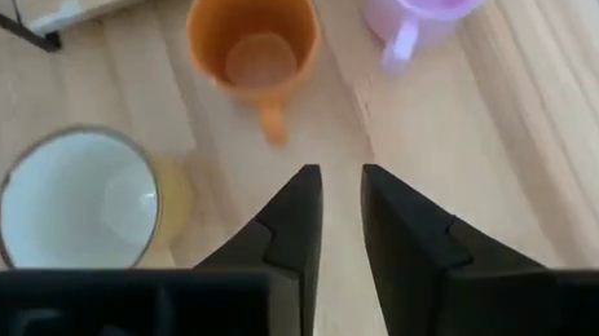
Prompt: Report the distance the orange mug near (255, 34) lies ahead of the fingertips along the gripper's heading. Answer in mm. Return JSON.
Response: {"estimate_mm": 273}

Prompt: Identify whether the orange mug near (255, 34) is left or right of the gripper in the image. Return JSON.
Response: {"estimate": "left"}

